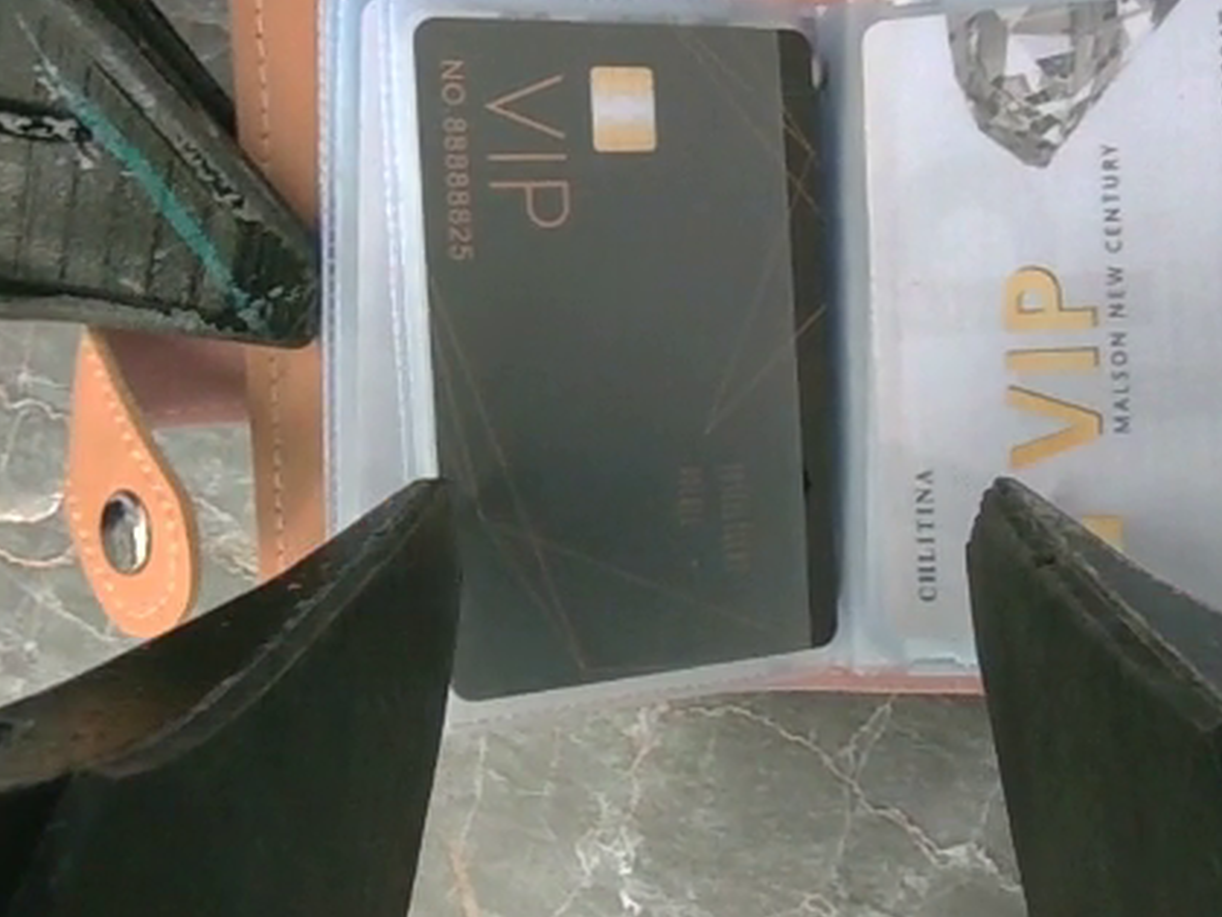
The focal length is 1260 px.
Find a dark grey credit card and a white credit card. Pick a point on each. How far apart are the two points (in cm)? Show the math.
Dark grey credit card: at (618, 138), depth ~ 16.2 cm
White credit card: at (1089, 117), depth ~ 16.8 cm
Offset in the image plane ~ 6.3 cm
Depth offset = 16.8 - 16.2 = 0.6 cm
Total distance = sqrt(offset in the image plane**2 + depth offset**2) = sqrt(6.3**2 + 0.6**2) = 6.3 cm
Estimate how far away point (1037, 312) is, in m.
0.168
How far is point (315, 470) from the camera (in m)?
0.159
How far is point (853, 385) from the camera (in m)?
0.175
